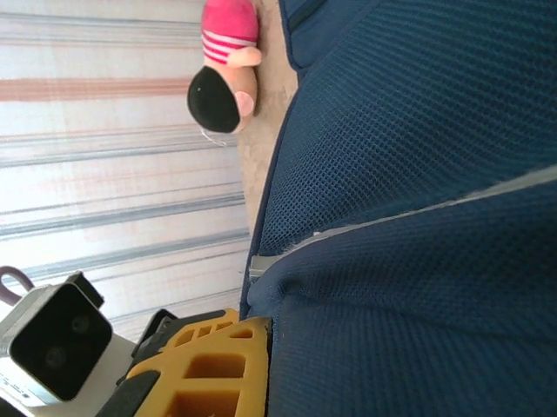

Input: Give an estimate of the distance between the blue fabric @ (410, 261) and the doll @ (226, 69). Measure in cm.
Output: Roughly 42.7cm.
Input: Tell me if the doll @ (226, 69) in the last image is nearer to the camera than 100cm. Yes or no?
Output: yes
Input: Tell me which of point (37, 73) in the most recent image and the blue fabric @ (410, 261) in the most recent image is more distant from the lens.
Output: The more distant is point (37, 73) in the most recent image.
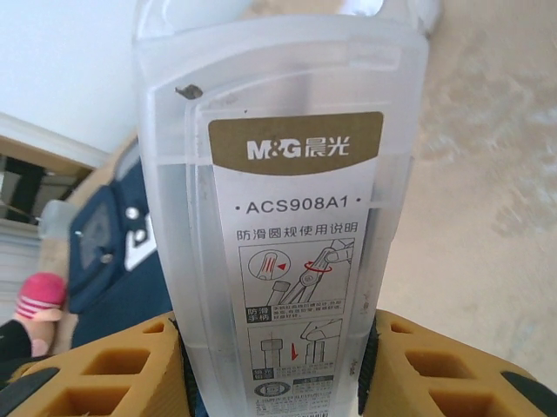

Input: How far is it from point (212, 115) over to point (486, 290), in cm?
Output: About 24.5cm apart.
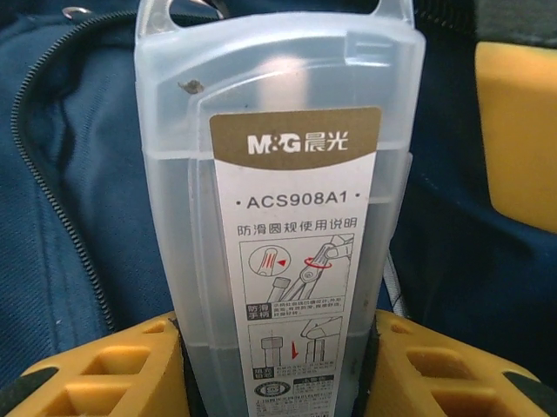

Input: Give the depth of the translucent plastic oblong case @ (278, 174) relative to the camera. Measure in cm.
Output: Maybe 6.0cm.
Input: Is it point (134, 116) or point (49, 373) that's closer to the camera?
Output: point (49, 373)
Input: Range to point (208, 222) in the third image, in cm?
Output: It's 6.4cm away.
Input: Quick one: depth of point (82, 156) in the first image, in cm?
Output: Somewhere near 58.0cm.
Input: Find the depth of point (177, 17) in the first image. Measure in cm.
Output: Roughly 63.2cm.
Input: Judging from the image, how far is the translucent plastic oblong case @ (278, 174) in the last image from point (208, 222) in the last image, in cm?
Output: The distance is about 1.6cm.
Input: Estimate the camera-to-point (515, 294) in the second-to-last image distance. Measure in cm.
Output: 22.2cm from the camera.
